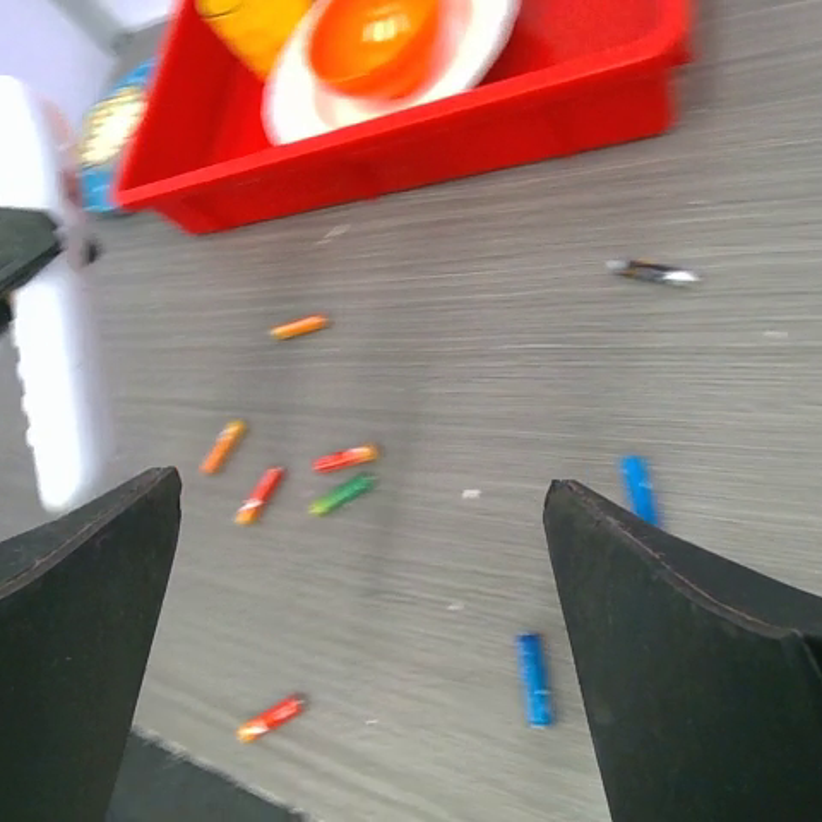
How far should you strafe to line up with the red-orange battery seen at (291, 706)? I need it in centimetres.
Left by 4.3cm.
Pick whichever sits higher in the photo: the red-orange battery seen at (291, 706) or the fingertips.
The fingertips.
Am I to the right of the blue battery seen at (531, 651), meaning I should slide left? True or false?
False.
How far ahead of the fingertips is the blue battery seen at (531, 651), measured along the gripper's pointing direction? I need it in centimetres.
About 3.7cm.
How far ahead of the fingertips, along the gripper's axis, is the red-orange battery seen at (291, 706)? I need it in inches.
About 1.3in.
